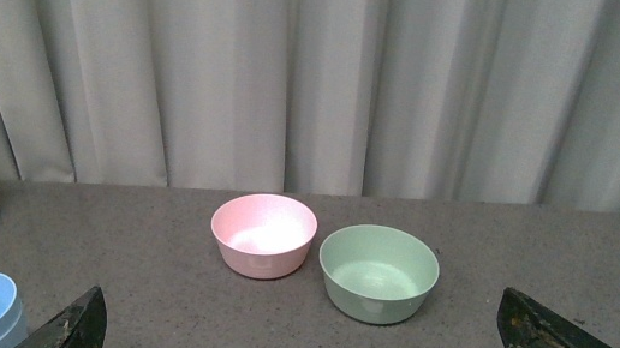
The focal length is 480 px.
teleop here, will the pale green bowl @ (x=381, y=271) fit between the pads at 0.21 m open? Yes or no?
yes
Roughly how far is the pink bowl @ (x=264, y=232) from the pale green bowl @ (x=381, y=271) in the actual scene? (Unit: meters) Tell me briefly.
About 0.15 m.
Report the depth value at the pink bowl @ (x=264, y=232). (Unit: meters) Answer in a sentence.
The camera is 0.60 m from the pink bowl @ (x=264, y=232).
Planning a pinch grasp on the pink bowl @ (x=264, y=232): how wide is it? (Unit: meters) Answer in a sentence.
My estimate is 0.11 m.
